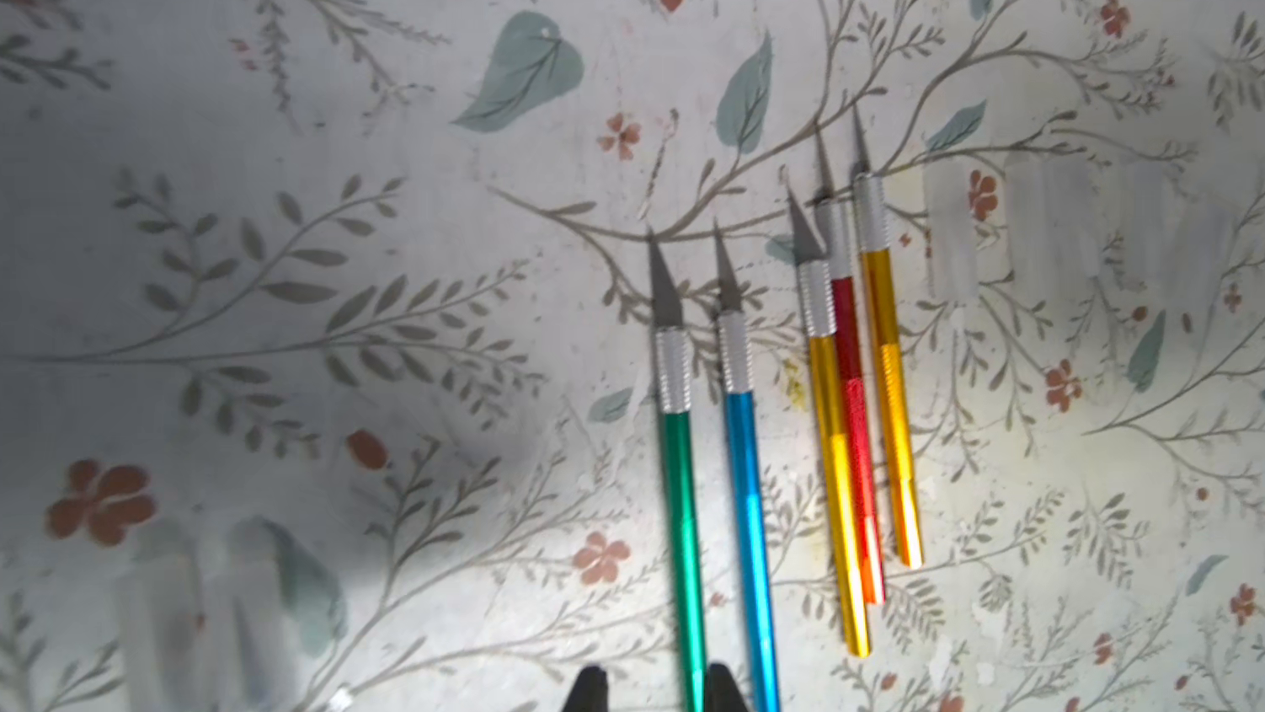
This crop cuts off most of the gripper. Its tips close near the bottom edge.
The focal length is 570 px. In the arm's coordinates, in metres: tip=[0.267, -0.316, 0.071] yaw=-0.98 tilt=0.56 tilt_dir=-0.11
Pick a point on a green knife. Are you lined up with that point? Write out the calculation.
Green knife: pixel (680, 534)
Where the gripper would land: (571, 578)
Gap right in the picture ≈ 0.028 m
Gap up in the picture ≈ 0.009 m
Picture right, in the arm's axes = (cos(yaw), sin(yaw)) = (cos(-0.98), sin(-0.98)) = (0.557, -0.830)
Picture up, in the arm's axes = (-sin(yaw), cos(yaw)) = (0.830, 0.557)
Move = gap right × picture right + gap up × picture up = 0.028 × (0.557, -0.830) + 0.009 × (0.830, 0.557) = (0.023, -0.018) m
New position = tip + move = (0.267, -0.316) + (0.023, -0.018) = (0.290, -0.334) m
Length of the move = √(0.023² + (-0.018)²) = 0.029 m
Lined up (within 0.02 m)? 0.029 ≥ 0.02, so no
